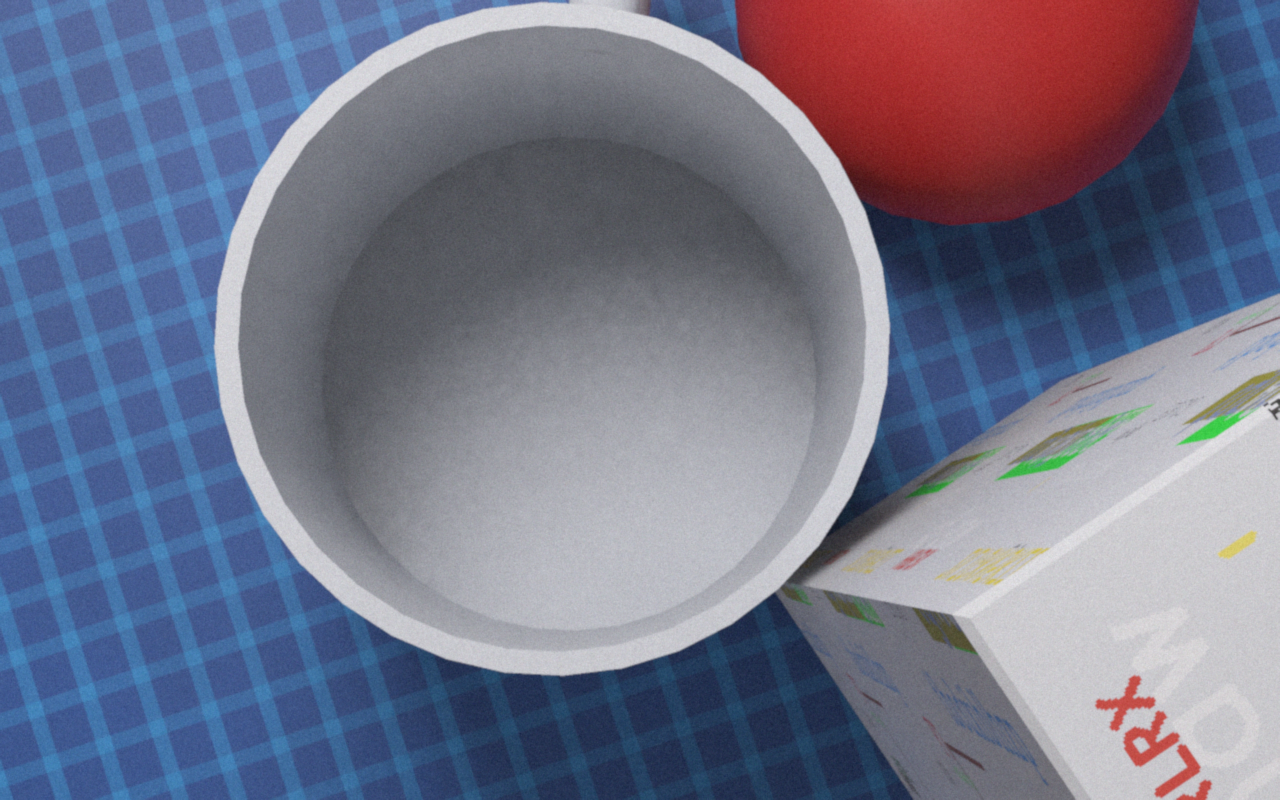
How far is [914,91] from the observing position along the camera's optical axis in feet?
1.266

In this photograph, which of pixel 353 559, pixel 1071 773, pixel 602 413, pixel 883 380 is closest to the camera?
pixel 1071 773

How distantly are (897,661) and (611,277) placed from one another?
181 millimetres

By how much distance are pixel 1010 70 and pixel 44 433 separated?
0.170 metres

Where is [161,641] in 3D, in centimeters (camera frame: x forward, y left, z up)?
(44.0, 7.8, -4.0)

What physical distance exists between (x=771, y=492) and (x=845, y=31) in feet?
0.280

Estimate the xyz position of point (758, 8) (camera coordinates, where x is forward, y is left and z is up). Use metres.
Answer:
(0.400, -0.018, 0.058)

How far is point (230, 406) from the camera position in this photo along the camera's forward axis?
0.345 m

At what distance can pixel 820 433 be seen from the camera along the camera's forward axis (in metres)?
0.411

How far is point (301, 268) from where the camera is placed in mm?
392

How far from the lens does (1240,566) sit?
0.185 meters

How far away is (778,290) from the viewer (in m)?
0.440

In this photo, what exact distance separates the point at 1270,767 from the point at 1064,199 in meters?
0.237

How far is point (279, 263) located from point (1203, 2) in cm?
16.9

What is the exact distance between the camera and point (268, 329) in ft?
1.222

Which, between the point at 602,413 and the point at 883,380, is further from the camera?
the point at 602,413

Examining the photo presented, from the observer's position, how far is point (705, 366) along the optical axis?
439 mm

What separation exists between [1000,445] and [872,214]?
88 mm

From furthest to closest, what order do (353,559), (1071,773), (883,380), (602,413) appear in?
(602,413) → (353,559) → (883,380) → (1071,773)

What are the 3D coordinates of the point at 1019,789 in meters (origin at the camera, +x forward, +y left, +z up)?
(0.225, -0.032, -0.033)

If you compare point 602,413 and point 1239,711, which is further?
point 602,413

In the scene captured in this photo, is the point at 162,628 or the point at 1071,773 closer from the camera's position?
the point at 1071,773

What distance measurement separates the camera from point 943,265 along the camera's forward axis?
1.457ft
